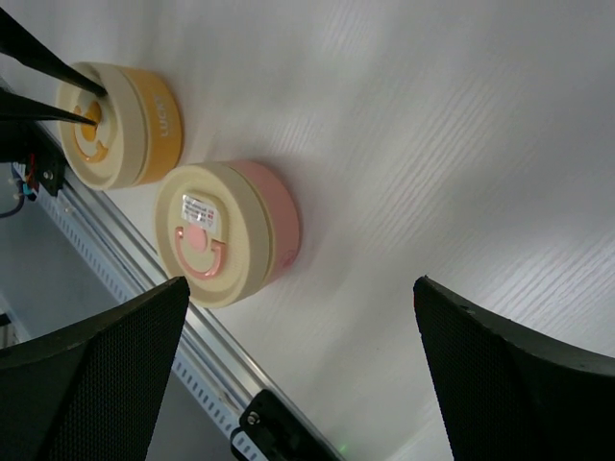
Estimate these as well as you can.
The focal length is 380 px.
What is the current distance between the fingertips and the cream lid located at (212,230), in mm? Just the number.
152
